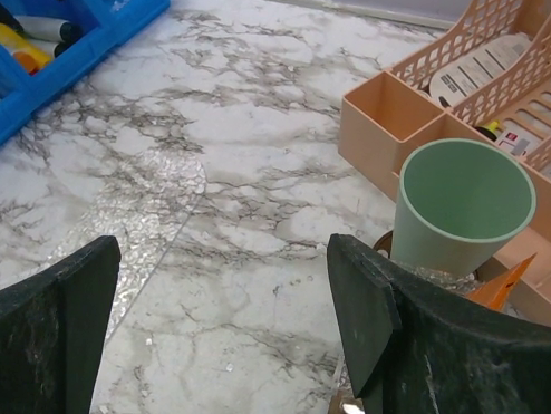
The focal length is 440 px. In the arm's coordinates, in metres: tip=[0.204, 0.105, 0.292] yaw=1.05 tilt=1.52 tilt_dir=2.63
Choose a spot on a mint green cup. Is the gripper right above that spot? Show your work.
Mint green cup: at (465, 196)
Going straight down, the gripper lands at: (270, 405)
Gap right in the image ≈ 0.170 m
Gap up in the image ≈ 0.129 m
Image right, in the arm's axes = (cos(yaw), sin(yaw)) = (cos(1.05), sin(1.05)) = (0.498, 0.867)
Image up, in the arm's axes = (-sin(yaw), cos(yaw)) = (-0.867, 0.498)
Move = gap right × image right + gap up × image up = 0.170 × (0.498, 0.867) + 0.129 × (-0.867, 0.498) = (-0.027, 0.212) m
Target = tip + move = (0.204, 0.105) + (-0.027, 0.212) = (0.177, 0.317) m
Length of the move = √((-0.027)² + 0.212²) = 0.214 m
Lined up (within 0.02 m)? 0.214 ≥ 0.02, so no
